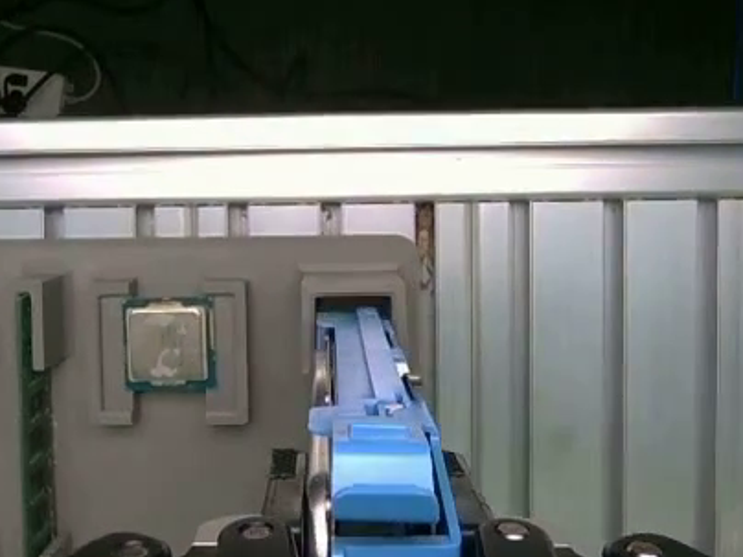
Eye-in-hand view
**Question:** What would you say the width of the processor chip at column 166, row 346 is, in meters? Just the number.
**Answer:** 0.035

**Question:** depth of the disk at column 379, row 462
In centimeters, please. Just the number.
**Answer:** 11.9

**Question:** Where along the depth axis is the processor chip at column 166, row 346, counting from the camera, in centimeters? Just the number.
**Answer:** 29.1

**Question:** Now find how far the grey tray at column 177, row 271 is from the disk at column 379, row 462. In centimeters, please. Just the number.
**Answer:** 19.3

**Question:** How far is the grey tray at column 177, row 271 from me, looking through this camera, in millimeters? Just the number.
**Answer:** 299

